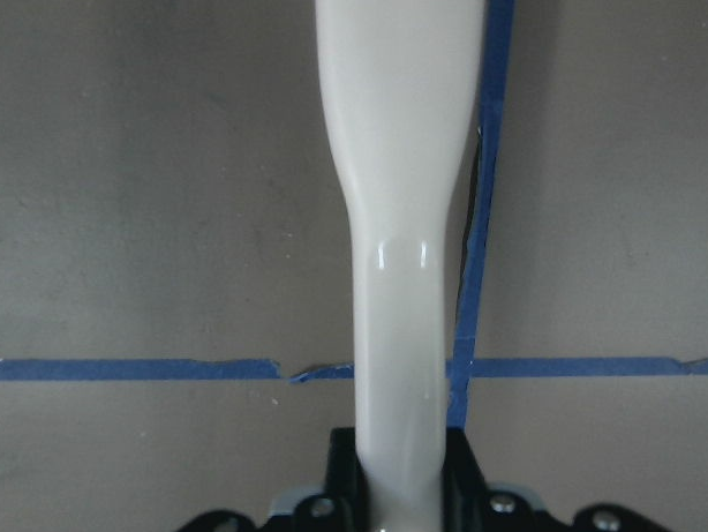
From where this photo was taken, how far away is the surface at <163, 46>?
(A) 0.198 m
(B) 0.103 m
A

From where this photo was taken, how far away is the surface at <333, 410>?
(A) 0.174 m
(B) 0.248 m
B

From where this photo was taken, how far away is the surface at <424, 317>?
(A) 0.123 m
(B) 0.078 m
A

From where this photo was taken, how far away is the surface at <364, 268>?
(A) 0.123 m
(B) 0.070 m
A

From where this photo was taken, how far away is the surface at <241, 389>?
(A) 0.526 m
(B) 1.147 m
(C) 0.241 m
C

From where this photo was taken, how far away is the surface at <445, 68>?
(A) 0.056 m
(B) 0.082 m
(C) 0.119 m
C

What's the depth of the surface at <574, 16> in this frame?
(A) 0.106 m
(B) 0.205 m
B

